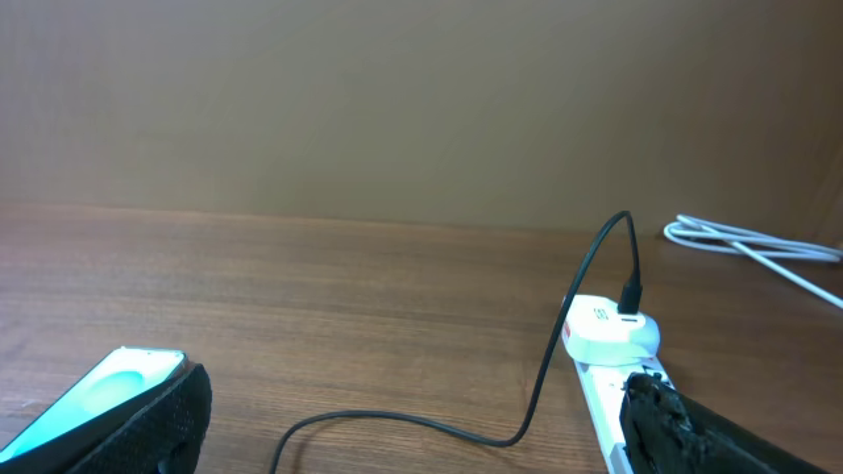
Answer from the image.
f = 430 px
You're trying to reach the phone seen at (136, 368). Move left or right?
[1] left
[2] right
[1]
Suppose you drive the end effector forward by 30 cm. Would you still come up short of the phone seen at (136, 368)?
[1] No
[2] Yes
[1]
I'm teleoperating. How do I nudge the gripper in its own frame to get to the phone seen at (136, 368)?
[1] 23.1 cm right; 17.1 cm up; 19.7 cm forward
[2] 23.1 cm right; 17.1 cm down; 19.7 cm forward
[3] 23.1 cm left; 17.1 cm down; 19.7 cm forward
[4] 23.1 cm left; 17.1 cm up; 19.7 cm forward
[3]
